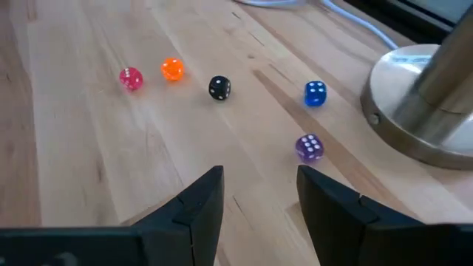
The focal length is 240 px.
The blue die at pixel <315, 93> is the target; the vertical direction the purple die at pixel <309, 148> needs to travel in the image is up.
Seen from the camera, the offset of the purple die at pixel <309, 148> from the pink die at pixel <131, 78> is 5 inches right, 2 inches down and 2 inches back.
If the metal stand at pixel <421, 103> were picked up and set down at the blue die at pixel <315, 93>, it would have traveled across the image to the left.
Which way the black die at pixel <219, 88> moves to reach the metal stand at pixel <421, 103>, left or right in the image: right.
